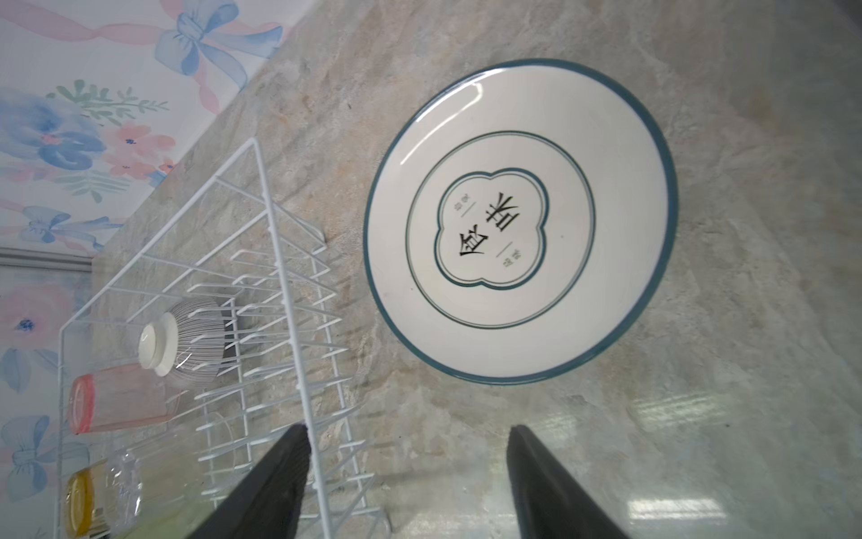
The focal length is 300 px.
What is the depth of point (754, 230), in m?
0.17
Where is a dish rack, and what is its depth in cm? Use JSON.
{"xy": [283, 380], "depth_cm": 35.3}
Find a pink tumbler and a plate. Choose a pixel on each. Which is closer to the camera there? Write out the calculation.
Pink tumbler: pixel (118, 397), depth ≈ 36.7 cm
Plate: pixel (522, 212), depth ≈ 21.7 cm
Compare the depths: 21.7 < 36.7
Closer: plate
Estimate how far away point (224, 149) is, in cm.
47.1
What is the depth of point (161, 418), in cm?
41.0
